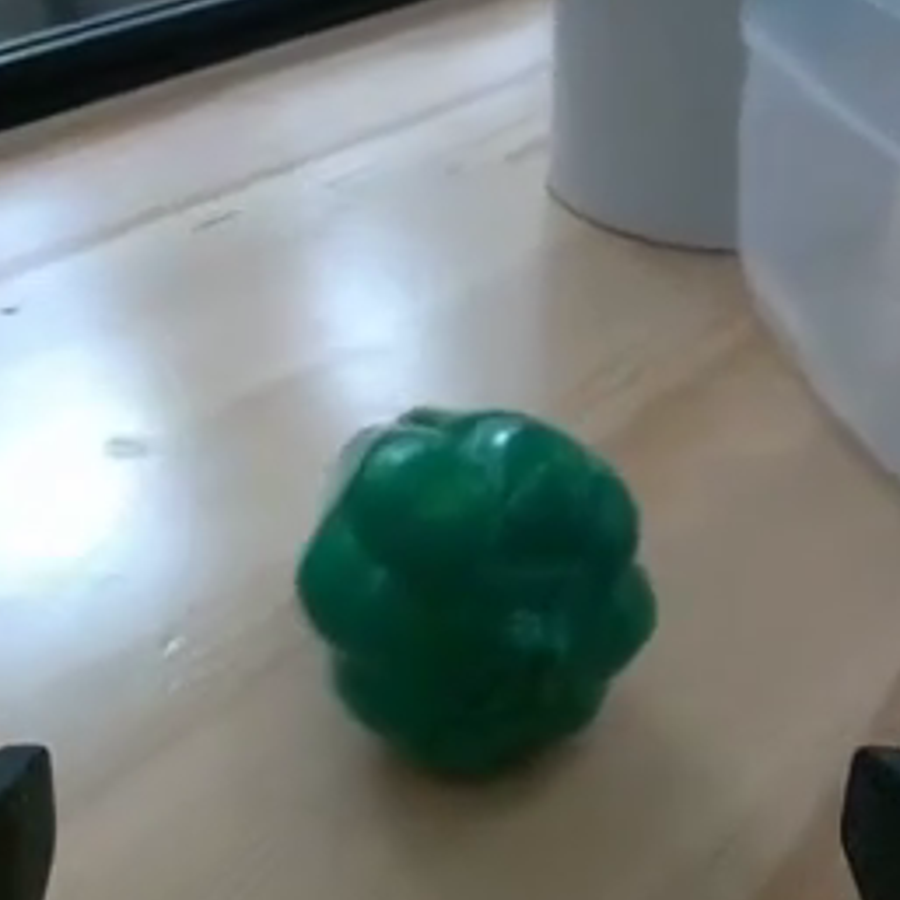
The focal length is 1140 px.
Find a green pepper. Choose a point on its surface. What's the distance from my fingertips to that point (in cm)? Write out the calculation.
Where the fingertips would meet: at (476, 808), depth ≈ 11.0 cm
Green pepper: at (478, 590), depth ≈ 14.0 cm
Forward = object depth - fingertip depth = 14.0 - 11.0 = 3.0 cm
Right of the fingertips ≈ 0.3 cm
Down from the fingertips ≈ -2.1 cm
Straight-line distance = sqrt(forward^2 + right^2 + down^2) = sqrt(3.0^2 + 0.3^2 + (-2.1)^2) = 3.7 cm
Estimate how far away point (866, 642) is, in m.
0.181
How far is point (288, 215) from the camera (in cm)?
30.9
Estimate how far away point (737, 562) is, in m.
0.197
